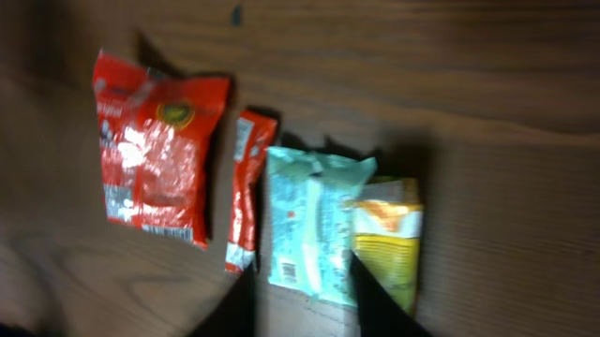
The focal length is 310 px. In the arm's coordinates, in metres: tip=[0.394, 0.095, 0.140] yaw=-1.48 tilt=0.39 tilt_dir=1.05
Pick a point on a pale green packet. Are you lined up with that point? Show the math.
Pale green packet: at (317, 181)
Going straight down, the gripper lands at: (354, 183)
Gap right in the picture ≈ -0.027 m
Gap up in the picture ≈ -0.002 m
Picture right, in the arm's axes = (cos(yaw), sin(yaw)) = (cos(-1.48), sin(-1.48)) = (0.091, -0.996)
Picture up, in the arm's axes = (-sin(yaw), cos(yaw)) = (0.996, 0.091)
Move = gap right · picture right + gap up · picture up = -0.027 · (0.091, -0.996) + (-0.002) · (0.996, 0.091) = (-0.004, 0.027) m
Goal = tip + move = (0.394, 0.095) + (-0.004, 0.027) = (0.390, 0.122) m
Distance to move = √((-0.004)² + 0.027²) = 0.027 m
Lined up (within 0.02 m)? 0.027 ≥ 0.02, so no
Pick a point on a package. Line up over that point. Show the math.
Package: at (159, 111)
Going straight down, the gripper lands at: (354, 183)
Gap right in the picture ≈ -0.152 m
Gap up in the picture ≈ 0.047 m
Picture right, in the arm's axes = (cos(yaw), sin(yaw)) = (cos(-1.48), sin(-1.48)) = (0.091, -0.996)
Picture up, in the arm's axes = (-sin(yaw), cos(yaw)) = (0.996, 0.091)
Move = gap right · picture right + gap up · picture up = -0.152 · (0.091, -0.996) + 0.047 · (0.996, 0.091) = (0.033, 0.156) m
Goal = tip + move = (0.394, 0.095) + (0.033, 0.156) = (0.427, 0.251) m
Distance to move = √(0.033² + 0.156²) = 0.159 m
Lined up before the move (within 0.02 m)? 0.159 ≥ 0.02, so no
